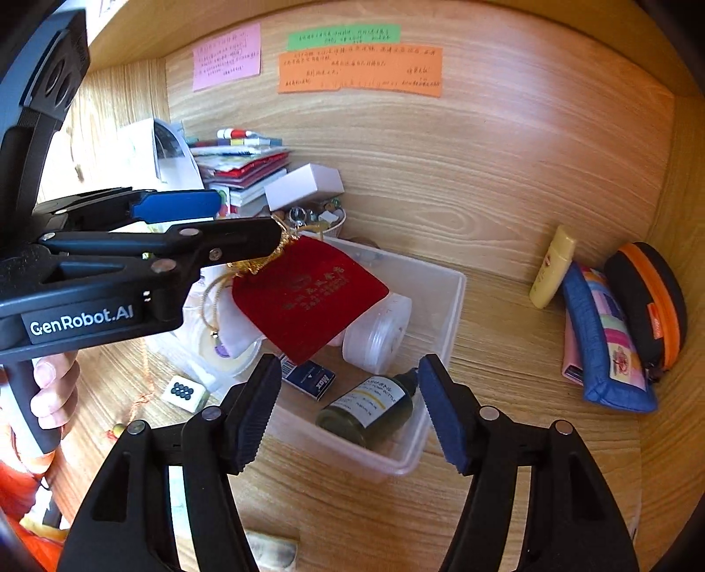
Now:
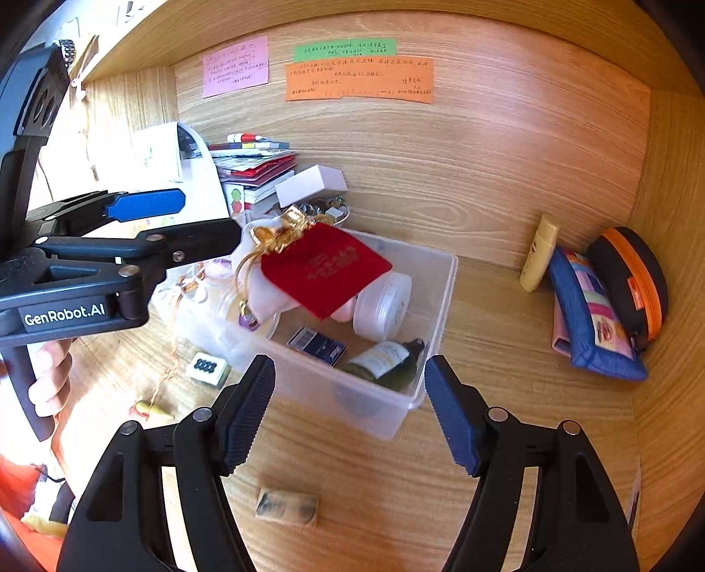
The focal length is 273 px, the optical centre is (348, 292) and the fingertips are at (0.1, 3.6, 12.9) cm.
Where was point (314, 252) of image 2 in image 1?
[296, 274]
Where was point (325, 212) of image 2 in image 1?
[319, 216]
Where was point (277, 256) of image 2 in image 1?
[252, 279]
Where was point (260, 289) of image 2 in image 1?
[231, 318]
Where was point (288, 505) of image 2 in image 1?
[266, 548]
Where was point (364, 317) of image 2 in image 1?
[355, 344]
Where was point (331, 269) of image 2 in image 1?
[314, 296]
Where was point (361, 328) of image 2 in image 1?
[352, 357]
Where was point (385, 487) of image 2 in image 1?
[371, 533]
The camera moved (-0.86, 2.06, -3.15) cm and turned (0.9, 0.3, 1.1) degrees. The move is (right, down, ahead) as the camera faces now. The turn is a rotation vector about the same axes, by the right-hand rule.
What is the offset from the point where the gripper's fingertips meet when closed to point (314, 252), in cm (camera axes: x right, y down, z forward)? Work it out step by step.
In image 1: (296, 274)
Lens distortion: small
With the camera's turn undone = (296, 274) rotated by (-0.9, -0.3, -1.1) degrees = (294, 279)
Shift in y = 279 - 252 = 27 px
Pixels from centre = 279 - 292 = -13 px
Depth = (focal length * move down - pixels from centre * move ahead) / shift = (273 * 2.06 - (-13) * (-3.15)) / 27 = (562.38 - 40.95) / 27 = 521.43 / 27 = 19.3 cm
Right of the camera = (x - centre x) * depth / focal length = (314 - 348) * 19.3 / 273 = -2.4 cm
Down from the camera = (y - centre y) * depth / focal length = (252 - 292) * 19.3 / 273 = -2.8 cm
Offset = (right, down, depth) - fingertips = (-2.4, -2.8, 19.3) - (0.1, 3.6, 12.9) = (-2.5, -6.4, 6.4) cm
Would the fingertips close on that exact spot? no
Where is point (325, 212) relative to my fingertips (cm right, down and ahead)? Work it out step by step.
In image 1: (319, 216)
Lens distortion: small
With the camera's turn undone = (319, 216) rotated by (-0.9, -0.3, -1.1) degrees = (316, 221)
Shift in x = 316 - 325 = -9 px, too small to triangulate
Depth ~ 34.3 cm
Right of the camera ~ -2.9 cm
Down from the camera ~ -10.5 cm
Offset = (right, down, depth) - fingertips = (-2.9, -10.5, 34.3) - (0.1, 3.6, 12.9) = (-3.0, -14.1, 21.4) cm
Would the fingertips close on that exact spot? no
